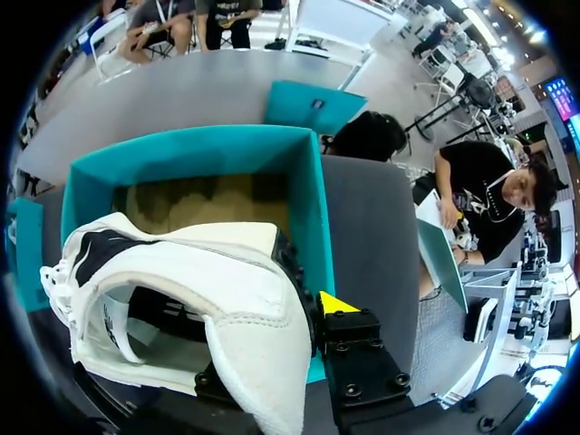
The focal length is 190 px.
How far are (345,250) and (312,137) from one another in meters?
0.225

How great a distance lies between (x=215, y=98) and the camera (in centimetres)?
60.7

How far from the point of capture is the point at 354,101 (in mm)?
702

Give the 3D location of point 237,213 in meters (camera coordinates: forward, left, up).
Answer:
(0.298, 0.106, 0.016)

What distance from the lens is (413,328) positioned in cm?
38.4

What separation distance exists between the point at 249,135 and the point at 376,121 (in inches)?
38.86

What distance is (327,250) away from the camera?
0.191 m

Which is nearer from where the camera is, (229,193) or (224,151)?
(224,151)

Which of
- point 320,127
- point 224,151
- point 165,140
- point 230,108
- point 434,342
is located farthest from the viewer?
point 434,342

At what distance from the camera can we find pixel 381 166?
0.411 metres

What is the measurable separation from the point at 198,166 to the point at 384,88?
7.631 feet

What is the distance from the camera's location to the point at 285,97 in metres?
0.673

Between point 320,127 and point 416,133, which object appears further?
point 416,133

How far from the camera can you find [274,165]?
28.9 centimetres

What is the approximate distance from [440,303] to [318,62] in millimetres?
2173

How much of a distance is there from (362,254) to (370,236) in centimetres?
4.0

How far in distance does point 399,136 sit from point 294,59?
0.847 metres

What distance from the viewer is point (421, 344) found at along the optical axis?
1344 millimetres

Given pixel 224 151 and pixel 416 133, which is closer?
pixel 224 151

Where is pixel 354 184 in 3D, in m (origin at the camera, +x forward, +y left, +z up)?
(0.380, -0.107, 0.080)

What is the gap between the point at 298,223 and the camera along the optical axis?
0.275 metres

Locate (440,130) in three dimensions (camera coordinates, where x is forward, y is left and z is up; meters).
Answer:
(1.892, -1.897, 1.268)

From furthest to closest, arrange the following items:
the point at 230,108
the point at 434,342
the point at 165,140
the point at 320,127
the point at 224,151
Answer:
the point at 434,342, the point at 320,127, the point at 230,108, the point at 224,151, the point at 165,140
